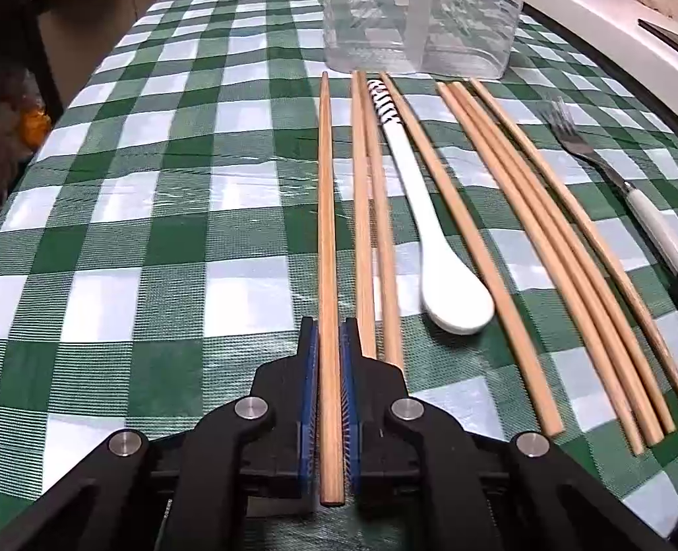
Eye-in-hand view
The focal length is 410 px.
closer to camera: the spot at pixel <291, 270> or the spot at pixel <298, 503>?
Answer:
the spot at pixel <298, 503>
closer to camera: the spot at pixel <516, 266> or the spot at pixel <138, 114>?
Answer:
the spot at pixel <516, 266>
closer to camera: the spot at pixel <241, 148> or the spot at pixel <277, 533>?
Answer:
the spot at pixel <277, 533>
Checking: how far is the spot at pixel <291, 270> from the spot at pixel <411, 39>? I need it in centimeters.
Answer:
roughly 19.3 centimetres
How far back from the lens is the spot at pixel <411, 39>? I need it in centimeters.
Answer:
roughly 23.9 centimetres
